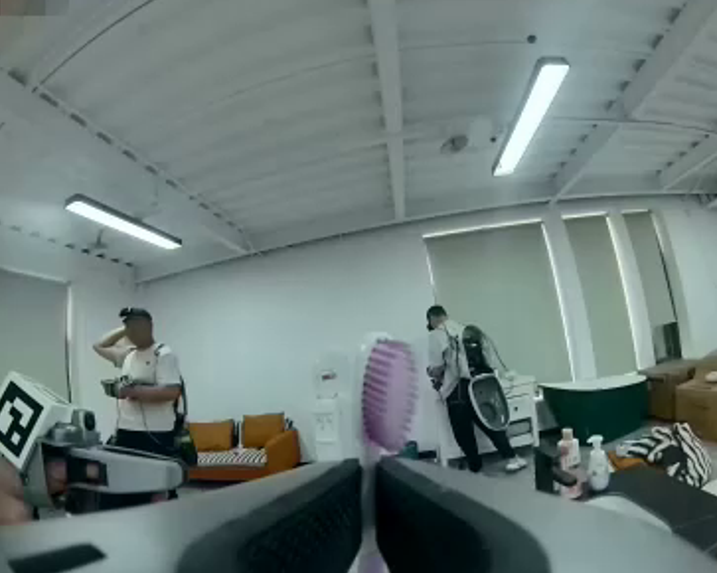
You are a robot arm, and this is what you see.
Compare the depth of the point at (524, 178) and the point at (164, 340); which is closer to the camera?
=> the point at (524, 178)
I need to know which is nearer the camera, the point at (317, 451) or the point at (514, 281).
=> the point at (317, 451)
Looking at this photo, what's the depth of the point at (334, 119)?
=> 1.91 metres
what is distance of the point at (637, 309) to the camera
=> 2.83 metres
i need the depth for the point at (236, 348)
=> 3.35 metres
